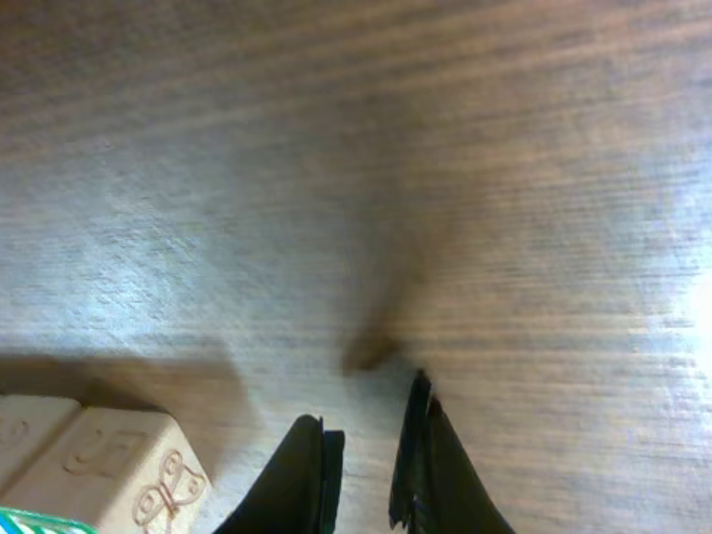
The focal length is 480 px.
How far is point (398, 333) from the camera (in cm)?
8.9
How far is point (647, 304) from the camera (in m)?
0.072
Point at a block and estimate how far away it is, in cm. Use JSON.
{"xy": [116, 479], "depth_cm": 10.9}
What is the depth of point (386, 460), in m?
0.070
